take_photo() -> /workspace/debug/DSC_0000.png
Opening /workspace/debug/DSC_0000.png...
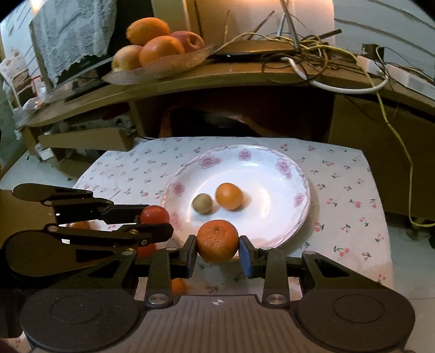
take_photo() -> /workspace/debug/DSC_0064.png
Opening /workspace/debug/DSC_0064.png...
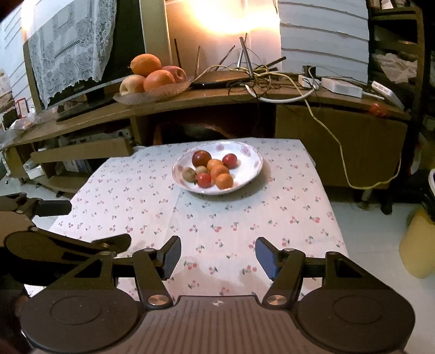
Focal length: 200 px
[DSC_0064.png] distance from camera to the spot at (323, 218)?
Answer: 25.2 centimeters
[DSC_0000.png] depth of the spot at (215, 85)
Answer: 27.6 centimeters
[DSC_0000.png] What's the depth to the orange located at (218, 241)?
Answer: 11.9 centimeters
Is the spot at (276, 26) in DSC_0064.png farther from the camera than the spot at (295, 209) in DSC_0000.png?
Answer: yes
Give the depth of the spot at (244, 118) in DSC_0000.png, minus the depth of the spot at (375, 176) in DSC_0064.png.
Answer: -10.9 centimeters
